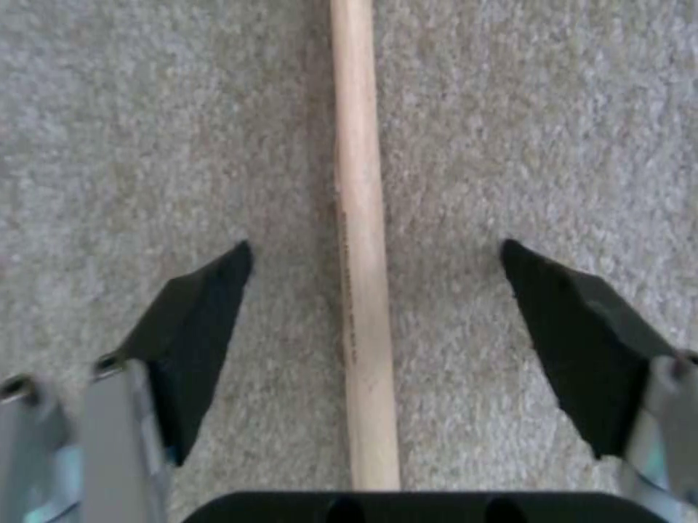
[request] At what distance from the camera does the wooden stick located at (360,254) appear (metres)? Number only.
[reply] 0.111
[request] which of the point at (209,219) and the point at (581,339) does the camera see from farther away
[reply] point at (209,219)
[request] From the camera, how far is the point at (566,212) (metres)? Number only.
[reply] 0.120
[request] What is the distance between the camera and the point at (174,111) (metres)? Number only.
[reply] 0.113
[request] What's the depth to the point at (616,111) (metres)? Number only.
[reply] 0.117
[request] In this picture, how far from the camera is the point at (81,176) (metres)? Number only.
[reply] 0.114
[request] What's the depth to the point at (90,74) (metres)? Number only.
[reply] 0.111
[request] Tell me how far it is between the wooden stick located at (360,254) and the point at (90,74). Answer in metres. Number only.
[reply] 0.095
